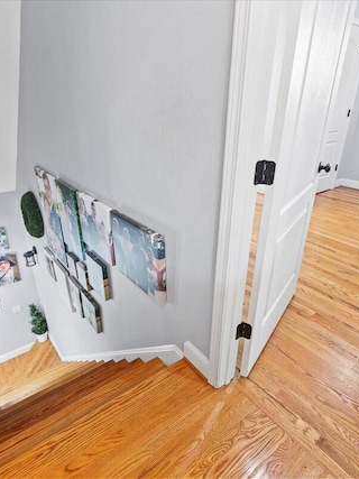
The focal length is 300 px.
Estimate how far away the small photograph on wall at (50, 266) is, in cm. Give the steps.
Endpoints: (48, 256), (53, 280)
Actual size ≈ 29.7 cm
Size in pixels = √((53 - 48)² + (280 - 256)²) = 25 px
Distance from the camera = focal length · actual size / size in pixels = 300 · 29.7 / 25 = 356.4 cm
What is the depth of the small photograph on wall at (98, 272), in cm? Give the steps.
Endpoints: (95, 253), (103, 300)
Actual size ≈ 35.3 cm
Size in pixels = √((103 - 95)² + (300 - 253)²) = 48 px
Distance from the camera = focal length · actual size / size in pixels = 300 · 35.3 / 48 = 220.6 cm
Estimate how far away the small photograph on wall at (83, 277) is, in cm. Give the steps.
Endpoints: (81, 260), (87, 290)
Actual size ≈ 26.2 cm
Size in pixels = √((87 - 81)² + (290 - 260)²) = 31 px
Distance from the camera = focal length · actual size / size in pixels = 300 · 26.2 / 31 = 253.5 cm
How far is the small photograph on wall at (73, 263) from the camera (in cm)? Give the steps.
Endpoints: (72, 252), (73, 275)
Actual size ≈ 21.7 cm
Size in pixels = √((73 - 72)² + (275 - 252)²) = 23 px
Distance from the camera = focal length · actual size / size in pixels = 300 · 21.7 / 23 = 283.0 cm
